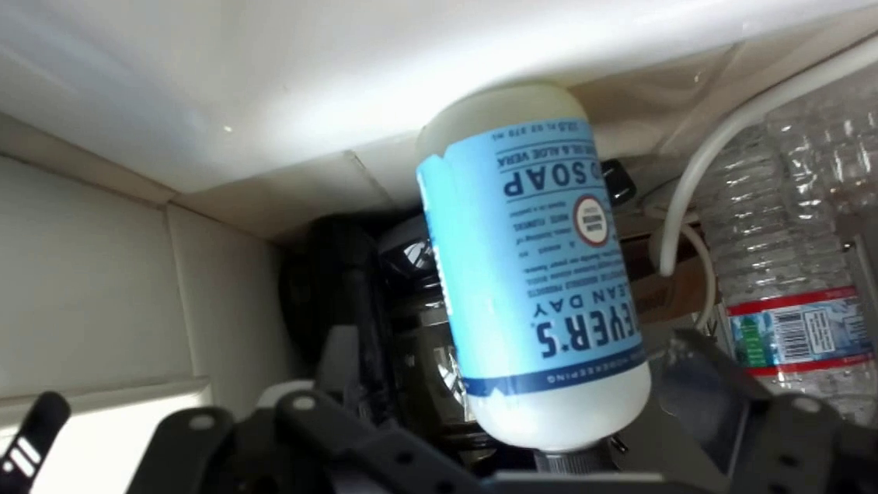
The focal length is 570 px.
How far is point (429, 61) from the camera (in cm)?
17.7
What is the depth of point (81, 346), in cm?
18.4
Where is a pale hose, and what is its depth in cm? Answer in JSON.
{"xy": [721, 141], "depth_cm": 28.3}
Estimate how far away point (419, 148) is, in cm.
22.1
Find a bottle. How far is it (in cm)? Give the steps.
Pixel: (530, 257)
Opposite edges: (444, 301), (624, 261)
Apparent span = √((624 - 444)² + (301 - 261)²) = 184 px
Real span ≈ 6.4 cm
Distance from the camera = focal length · real span / apparent span = 570 · 6.4 / 184 = 19.8 cm
